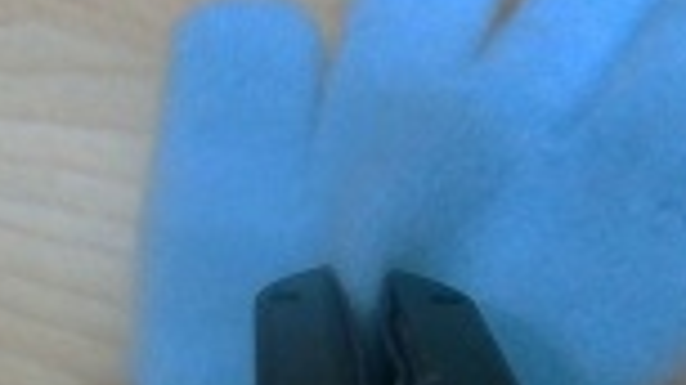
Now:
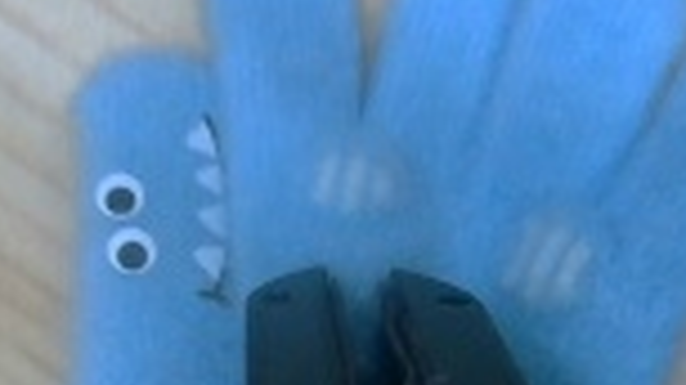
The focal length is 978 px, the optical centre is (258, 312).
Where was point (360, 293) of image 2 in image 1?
moved
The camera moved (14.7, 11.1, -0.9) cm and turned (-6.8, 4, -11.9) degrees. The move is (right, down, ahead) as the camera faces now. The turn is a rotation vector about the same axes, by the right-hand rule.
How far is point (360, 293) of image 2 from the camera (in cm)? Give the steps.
In image 1: it moved, so can't triangulate
Estimated depth ≈ 9.9 cm
